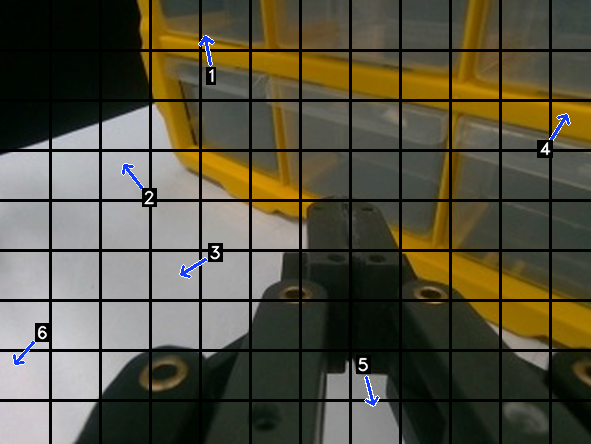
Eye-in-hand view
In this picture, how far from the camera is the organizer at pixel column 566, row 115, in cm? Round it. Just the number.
15
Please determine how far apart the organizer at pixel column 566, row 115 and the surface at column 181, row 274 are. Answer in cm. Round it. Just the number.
23
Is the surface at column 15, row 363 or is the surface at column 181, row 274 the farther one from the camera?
surface at column 181, row 274
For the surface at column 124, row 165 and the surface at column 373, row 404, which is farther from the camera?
surface at column 124, row 165
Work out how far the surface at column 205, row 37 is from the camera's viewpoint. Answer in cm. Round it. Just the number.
28
